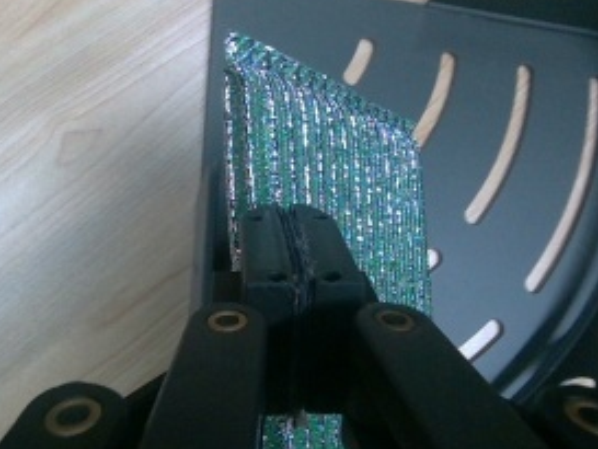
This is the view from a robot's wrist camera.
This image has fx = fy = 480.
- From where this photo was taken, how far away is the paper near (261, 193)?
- I can't tell, because I don't see any paper.
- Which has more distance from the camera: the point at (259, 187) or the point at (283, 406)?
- The point at (259, 187)
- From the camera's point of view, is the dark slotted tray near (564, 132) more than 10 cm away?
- Yes
